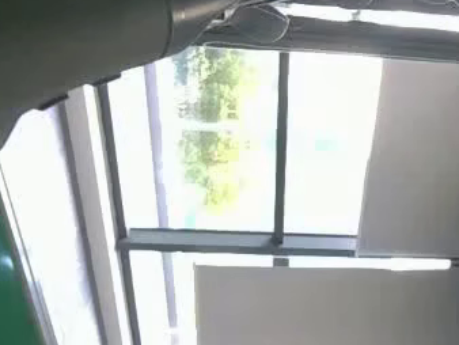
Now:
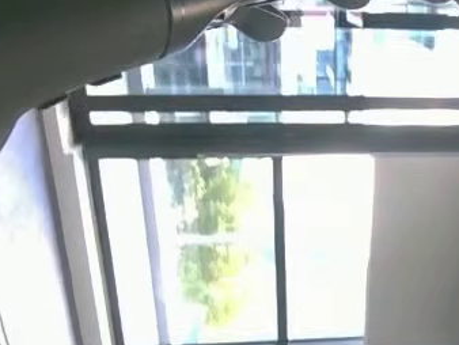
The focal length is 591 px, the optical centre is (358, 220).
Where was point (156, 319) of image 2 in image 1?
[156, 201]
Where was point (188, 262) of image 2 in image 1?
[189, 144]
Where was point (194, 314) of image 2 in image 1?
[194, 196]
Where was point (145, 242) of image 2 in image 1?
[148, 126]
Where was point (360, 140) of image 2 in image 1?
[370, 41]
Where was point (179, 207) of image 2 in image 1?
[182, 87]
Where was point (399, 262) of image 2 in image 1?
[398, 167]
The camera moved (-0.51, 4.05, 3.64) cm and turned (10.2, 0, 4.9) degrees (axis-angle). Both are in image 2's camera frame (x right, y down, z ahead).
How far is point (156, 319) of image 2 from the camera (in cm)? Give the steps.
In image 1: (156, 201)
Lens distortion: small
Without the rotation = (156, 201) rotated by (-10.2, 0, -4.9) degrees = (157, 324)
Shift in y = 324 − 319 = 5 px, too small to triangulate
Depth ≈ 355.4 cm
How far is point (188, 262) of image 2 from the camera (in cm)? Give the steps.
In image 1: (189, 144)
Lens distortion: small
Without the rotation = (189, 144) rotated by (-10.2, 0, -4.9) degrees = (188, 264)
Shift in y = 264 − 262 = 2 px, too small to triangulate
Depth ≈ 343.7 cm
